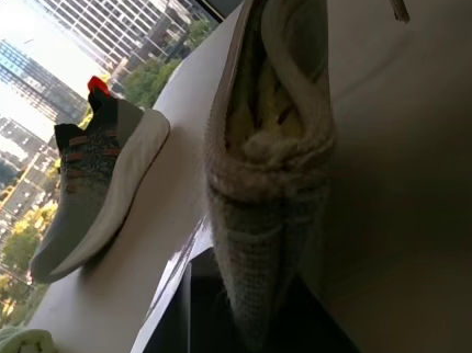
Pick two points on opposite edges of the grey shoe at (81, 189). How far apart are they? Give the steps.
Physical span ≈ 23.0 cm
Edges: (36, 279), (126, 101)
Span in the image = √((126 − 36)² + (279 − 101)²) = 199 px
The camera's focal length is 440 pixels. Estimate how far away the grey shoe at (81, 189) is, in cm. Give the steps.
Depth = focal length × physical span ÷ span in the image = 440 × 23.0 ÷ 199 = 50.9 cm
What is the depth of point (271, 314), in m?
0.064
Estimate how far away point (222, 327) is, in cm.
6.4
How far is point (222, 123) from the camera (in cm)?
6.4
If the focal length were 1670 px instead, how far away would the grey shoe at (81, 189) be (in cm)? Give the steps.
Depth = focal length × physical span ÷ span in the image = 1670 × 23.0 ÷ 199 = 193.0 cm
